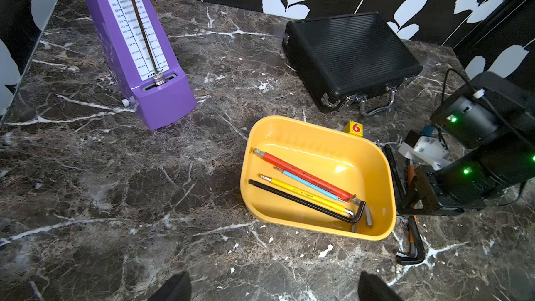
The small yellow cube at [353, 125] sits 361 millimeters from the gripper's fingertips.
